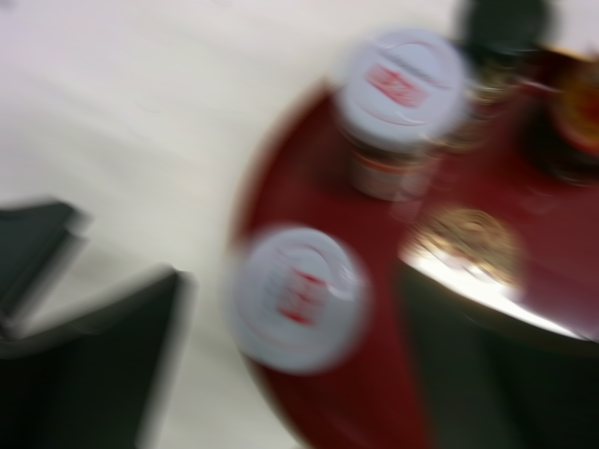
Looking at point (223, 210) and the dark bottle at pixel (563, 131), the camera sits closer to the dark bottle at pixel (563, 131).
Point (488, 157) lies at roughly 254 millimetres from the camera.
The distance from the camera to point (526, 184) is 248 millimetres.
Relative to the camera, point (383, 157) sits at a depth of 187 millimetres.
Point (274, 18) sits 306 millimetres from the camera.
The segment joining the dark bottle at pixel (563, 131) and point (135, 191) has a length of 294 millimetres.
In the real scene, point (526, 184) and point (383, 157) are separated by 126 millimetres, point to point.
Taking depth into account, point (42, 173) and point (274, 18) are 235 millimetres apart.
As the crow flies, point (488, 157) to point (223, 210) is 193 millimetres.
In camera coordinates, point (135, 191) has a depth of 290 millimetres.
